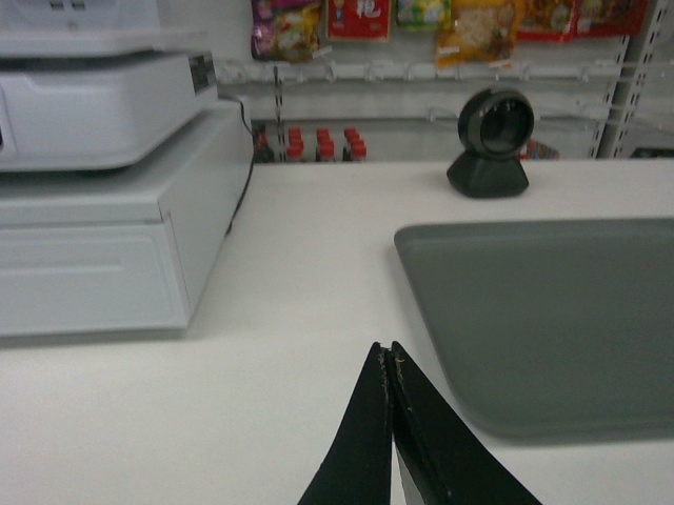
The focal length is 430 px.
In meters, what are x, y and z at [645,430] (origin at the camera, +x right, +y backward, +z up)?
(0.178, -0.246, -0.101)

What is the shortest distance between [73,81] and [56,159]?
4.6 cm

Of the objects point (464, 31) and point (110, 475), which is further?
point (464, 31)

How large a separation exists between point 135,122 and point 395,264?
0.258 m

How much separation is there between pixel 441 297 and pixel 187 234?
212 millimetres

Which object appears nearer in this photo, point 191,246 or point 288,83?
point 191,246

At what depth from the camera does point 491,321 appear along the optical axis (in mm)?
335

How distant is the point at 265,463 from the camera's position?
23.1 cm

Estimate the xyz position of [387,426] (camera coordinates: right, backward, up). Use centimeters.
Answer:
(0.7, -7.2, -2.9)

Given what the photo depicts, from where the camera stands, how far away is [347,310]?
0.355 metres

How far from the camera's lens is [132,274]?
0.284 metres

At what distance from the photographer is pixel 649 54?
114.7cm

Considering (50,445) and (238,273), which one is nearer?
(50,445)

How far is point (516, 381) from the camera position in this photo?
10.92 inches

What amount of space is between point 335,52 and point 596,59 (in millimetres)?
710

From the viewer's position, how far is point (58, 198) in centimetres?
26.3

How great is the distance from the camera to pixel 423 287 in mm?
378
